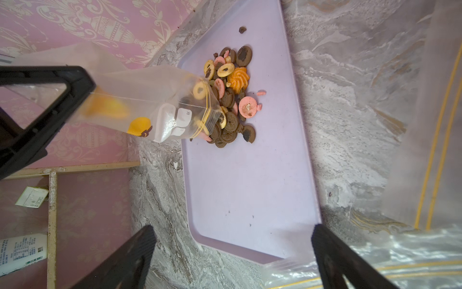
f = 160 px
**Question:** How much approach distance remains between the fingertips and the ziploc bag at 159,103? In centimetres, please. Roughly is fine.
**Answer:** About 11 cm.

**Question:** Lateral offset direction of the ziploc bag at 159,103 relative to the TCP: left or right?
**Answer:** Left.

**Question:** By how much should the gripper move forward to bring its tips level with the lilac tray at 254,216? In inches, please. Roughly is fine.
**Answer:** About 5 in.

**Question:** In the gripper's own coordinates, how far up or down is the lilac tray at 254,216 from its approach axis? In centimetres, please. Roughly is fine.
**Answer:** 12 cm down.

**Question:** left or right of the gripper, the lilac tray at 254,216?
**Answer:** Right.

